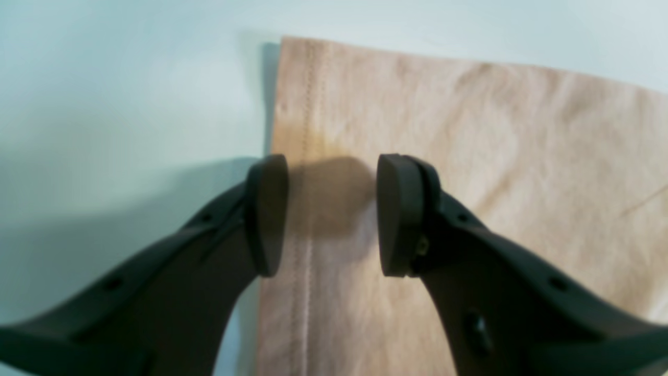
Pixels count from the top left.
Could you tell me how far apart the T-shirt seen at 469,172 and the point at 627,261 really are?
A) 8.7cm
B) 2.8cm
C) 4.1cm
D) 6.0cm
A)
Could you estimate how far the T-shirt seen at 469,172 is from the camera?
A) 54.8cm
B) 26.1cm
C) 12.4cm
C)
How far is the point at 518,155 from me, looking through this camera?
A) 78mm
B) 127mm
B)
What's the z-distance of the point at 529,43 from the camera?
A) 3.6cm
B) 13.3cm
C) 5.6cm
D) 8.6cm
B)
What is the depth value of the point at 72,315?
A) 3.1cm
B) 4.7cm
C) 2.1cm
B)
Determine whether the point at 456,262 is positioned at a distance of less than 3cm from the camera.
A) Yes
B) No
B)
